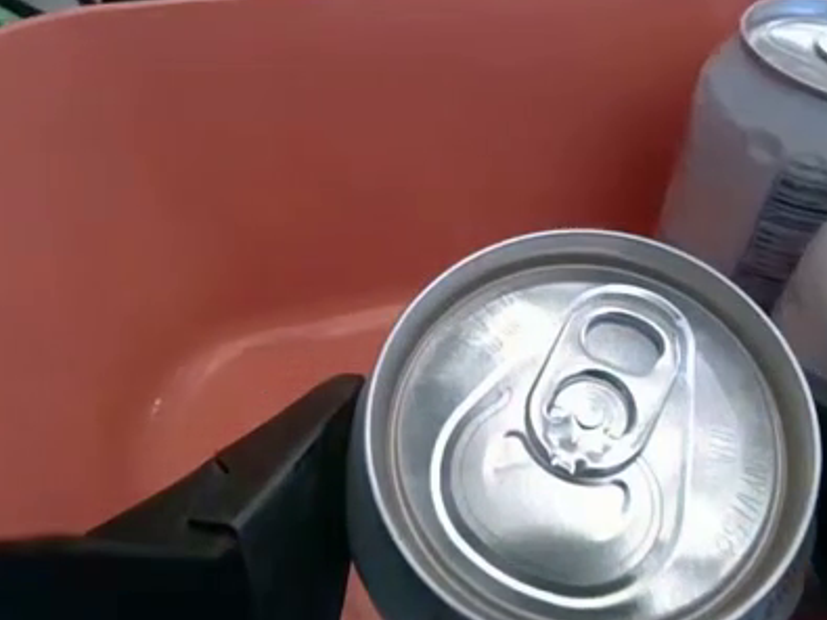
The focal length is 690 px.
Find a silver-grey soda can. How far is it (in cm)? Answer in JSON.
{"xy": [583, 495], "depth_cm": 8.0}
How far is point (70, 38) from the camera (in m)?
0.170
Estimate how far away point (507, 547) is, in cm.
7.7
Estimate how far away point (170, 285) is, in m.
0.223
